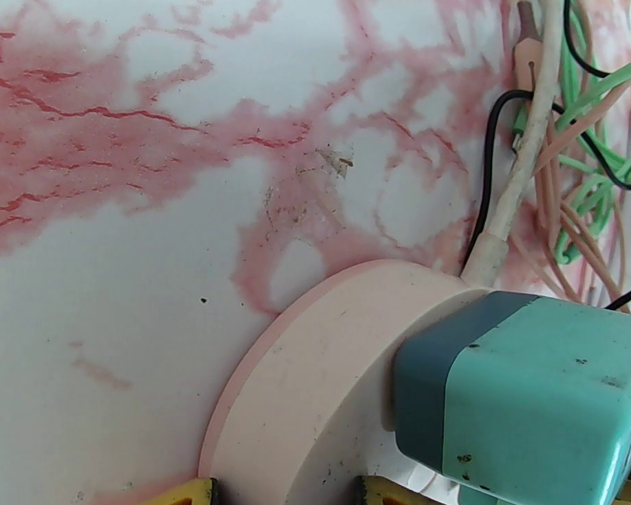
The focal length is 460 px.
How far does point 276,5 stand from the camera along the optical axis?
0.086 metres

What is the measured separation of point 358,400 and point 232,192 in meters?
0.045

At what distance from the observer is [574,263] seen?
236 mm

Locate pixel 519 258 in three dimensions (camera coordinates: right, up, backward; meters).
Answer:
(0.084, -0.002, -0.178)

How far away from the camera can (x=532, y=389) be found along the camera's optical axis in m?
0.062

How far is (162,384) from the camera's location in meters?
0.086

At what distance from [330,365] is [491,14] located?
0.435 feet

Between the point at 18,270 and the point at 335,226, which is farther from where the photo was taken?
the point at 335,226

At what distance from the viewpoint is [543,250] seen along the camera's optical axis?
0.637ft

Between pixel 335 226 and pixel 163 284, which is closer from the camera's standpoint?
pixel 163 284

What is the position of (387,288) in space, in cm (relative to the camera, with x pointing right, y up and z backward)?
(1.5, -0.8, -9.8)

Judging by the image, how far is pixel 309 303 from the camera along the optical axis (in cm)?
10.0

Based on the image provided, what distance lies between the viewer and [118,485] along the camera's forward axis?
0.272 ft

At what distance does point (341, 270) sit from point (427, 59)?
0.209 ft

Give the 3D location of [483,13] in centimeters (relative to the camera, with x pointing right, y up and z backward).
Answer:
(5.9, 8.2, -13.5)

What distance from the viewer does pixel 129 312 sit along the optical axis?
0.079 meters

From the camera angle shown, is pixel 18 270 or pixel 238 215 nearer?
pixel 18 270

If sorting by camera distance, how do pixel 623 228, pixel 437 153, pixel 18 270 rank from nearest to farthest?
pixel 18 270, pixel 437 153, pixel 623 228

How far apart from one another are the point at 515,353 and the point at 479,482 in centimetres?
2.4

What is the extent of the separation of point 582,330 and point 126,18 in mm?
99

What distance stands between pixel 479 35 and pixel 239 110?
0.096 meters

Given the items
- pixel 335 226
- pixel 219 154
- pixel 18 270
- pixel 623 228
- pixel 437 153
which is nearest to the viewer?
pixel 18 270

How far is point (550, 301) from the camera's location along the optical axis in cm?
9.0
